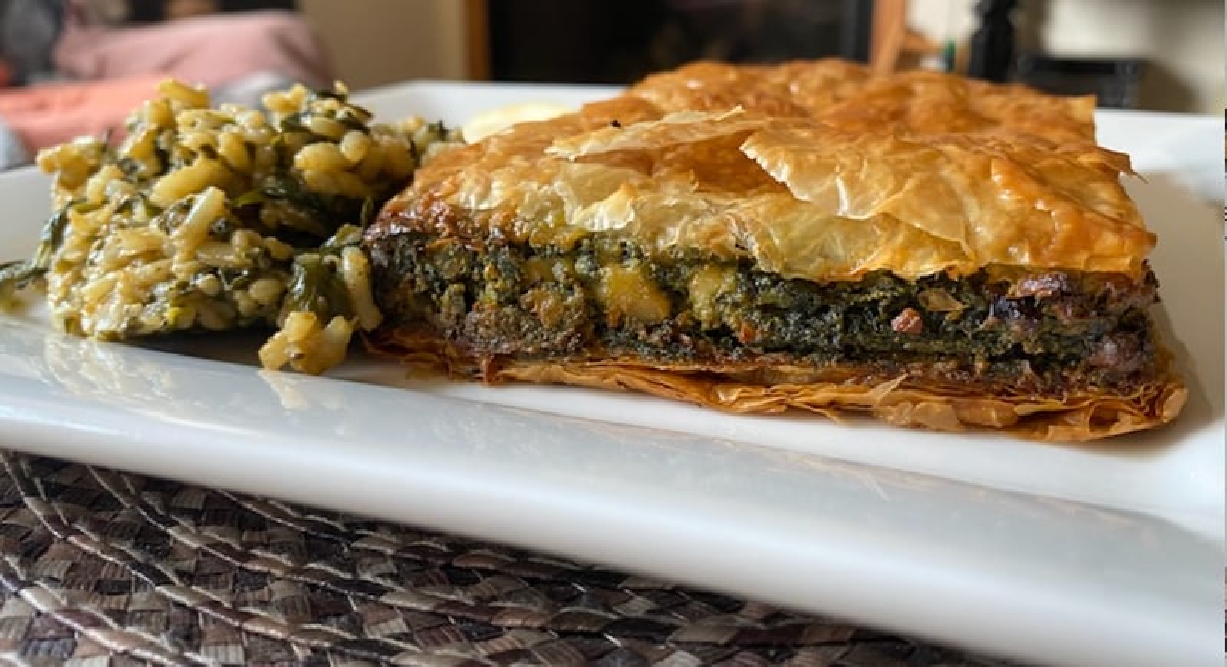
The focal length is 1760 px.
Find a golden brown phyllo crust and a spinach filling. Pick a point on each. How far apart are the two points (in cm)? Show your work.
Golden brown phyllo crust: pixel (790, 250), depth ~ 21.9 cm
Spinach filling: pixel (763, 313), depth ~ 22.5 cm
Offset across the image ~ 0.8 cm
Depth offset = 22.5 - 21.9 = 0.6 cm
Distance = sqrt(offset across the image**2 + depth offset**2) = sqrt(0.8**2 + 0.6**2) = 1.0 cm
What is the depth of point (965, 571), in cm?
17.0
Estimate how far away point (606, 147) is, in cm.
23.3
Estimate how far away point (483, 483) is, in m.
0.186
